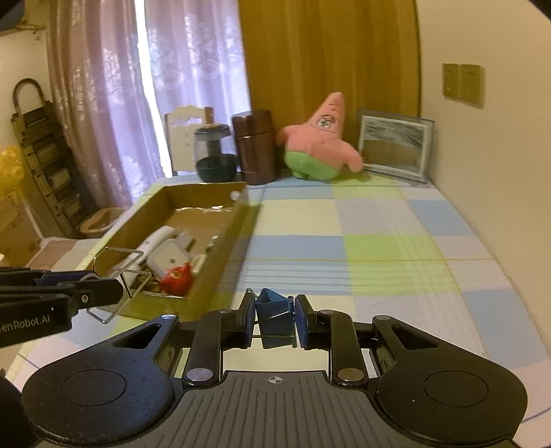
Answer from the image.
Is distance camera to the point at [173, 341] smaller than 5 centimeters?
A) Yes
B) No
Answer: B
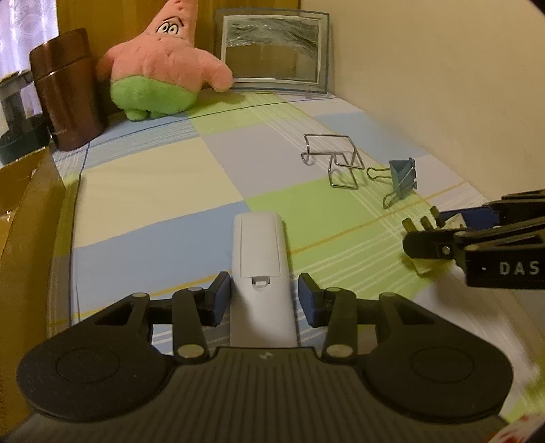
Is distance camera to the point at [96, 324] smaller than 10 centimeters?
A) Yes
B) No
Answer: A
